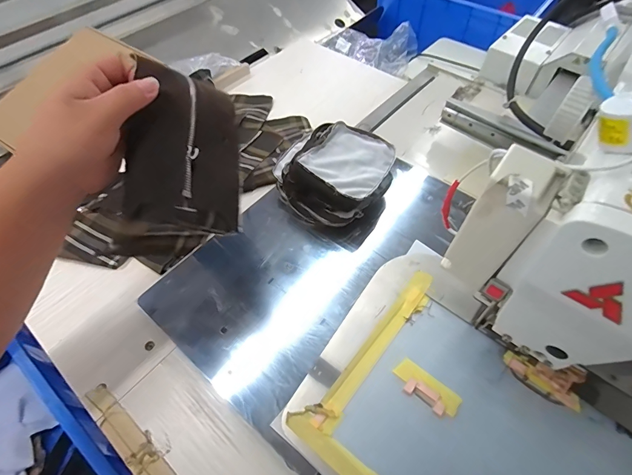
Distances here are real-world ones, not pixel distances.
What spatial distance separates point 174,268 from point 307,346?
22.3cm

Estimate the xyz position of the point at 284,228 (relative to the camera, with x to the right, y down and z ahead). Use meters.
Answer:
(-0.048, -0.013, 0.533)

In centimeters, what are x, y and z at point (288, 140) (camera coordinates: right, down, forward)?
(-5.3, -18.6, 67.5)

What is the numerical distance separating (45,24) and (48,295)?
739 mm

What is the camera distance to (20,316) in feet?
1.102

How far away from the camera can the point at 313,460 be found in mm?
366

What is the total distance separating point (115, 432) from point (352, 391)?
0.271 meters

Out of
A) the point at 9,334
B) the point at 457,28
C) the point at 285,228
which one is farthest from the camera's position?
the point at 457,28

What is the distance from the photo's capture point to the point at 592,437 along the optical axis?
0.373 metres

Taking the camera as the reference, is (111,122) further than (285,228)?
No

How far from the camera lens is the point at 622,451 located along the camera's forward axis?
36.5cm

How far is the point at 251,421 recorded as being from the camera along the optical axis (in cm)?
39.7

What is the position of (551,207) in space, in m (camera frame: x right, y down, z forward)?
(0.165, -0.021, 0.248)

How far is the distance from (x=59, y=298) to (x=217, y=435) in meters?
0.296

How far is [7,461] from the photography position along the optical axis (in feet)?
2.076

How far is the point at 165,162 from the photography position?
12.90 inches

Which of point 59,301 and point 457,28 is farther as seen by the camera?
point 457,28

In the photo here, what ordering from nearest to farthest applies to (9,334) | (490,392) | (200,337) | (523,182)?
(523,182) < (9,334) < (490,392) < (200,337)

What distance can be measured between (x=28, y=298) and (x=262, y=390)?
255mm

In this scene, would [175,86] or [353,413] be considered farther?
[353,413]

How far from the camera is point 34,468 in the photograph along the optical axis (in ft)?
2.099

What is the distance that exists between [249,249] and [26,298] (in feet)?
0.833

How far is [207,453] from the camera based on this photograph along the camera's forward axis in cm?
38.6
